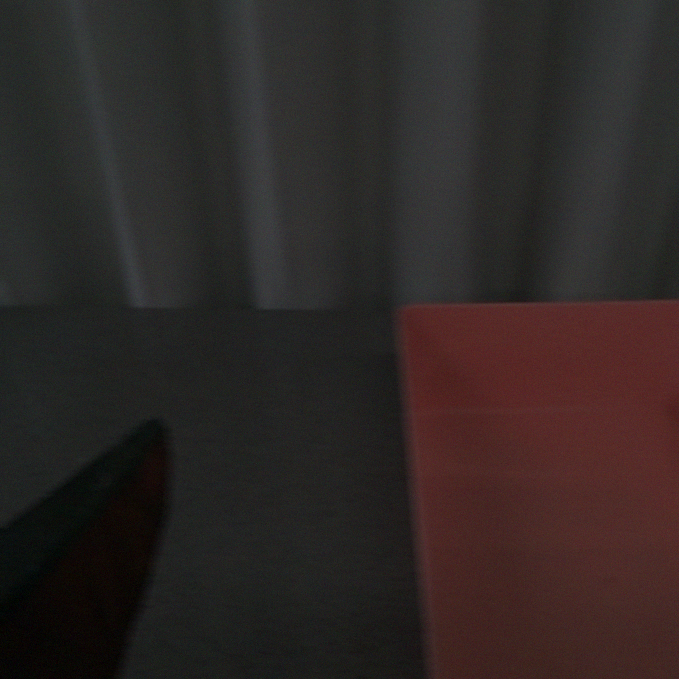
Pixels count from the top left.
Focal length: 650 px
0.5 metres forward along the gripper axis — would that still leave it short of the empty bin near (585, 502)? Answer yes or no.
no
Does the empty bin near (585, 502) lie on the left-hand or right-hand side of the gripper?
right
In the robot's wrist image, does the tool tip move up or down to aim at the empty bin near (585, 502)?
down
